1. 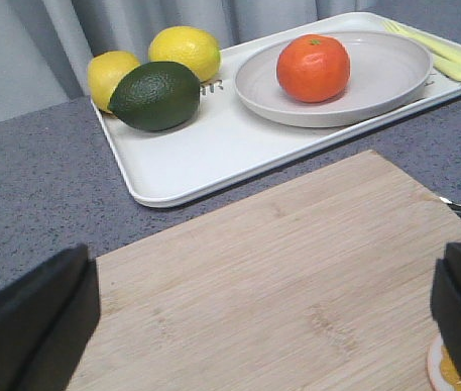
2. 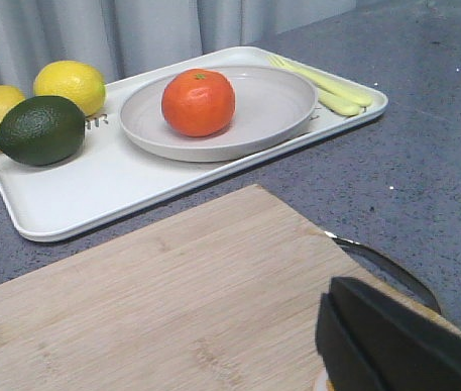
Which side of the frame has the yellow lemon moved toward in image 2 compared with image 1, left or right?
Left.

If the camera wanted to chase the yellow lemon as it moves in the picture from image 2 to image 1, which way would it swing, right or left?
Right.

